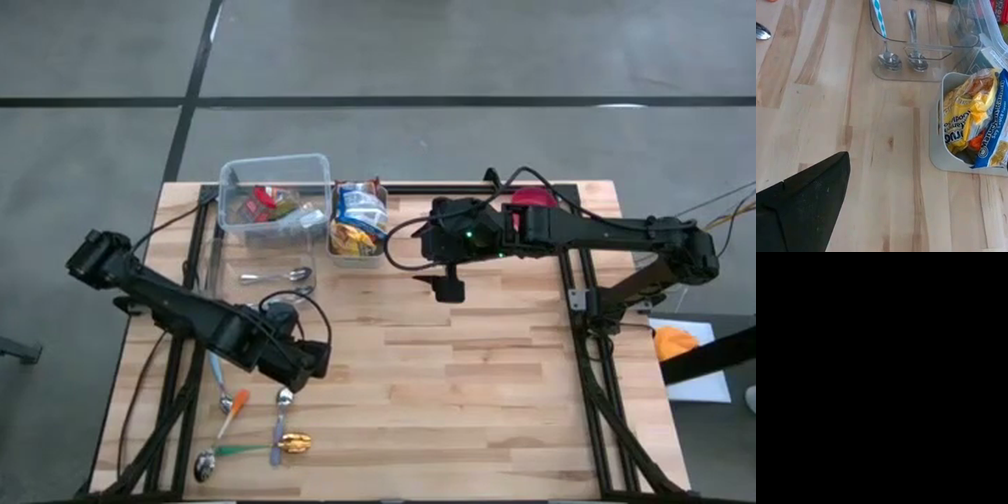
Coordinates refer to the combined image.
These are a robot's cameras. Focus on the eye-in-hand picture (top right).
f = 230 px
Operator: Between pixel (897, 154) and the tub at (937, 149), how far is it?
Robot: Approx. 63 millimeters.
Operator: the depth at the tub at (937, 149)?
Robot: Approx. 330 millimeters.
Operator: What's the spatial distance between pixel (959, 218) and pixel (843, 112)?
Robot: Approx. 242 millimeters.
Operator: Are the camera and pixel (1002, 93) separated by more than 600 millimeters?
Robot: No.
Operator: i need the depth for pixel (959, 218)
Robot: Approx. 327 millimeters.
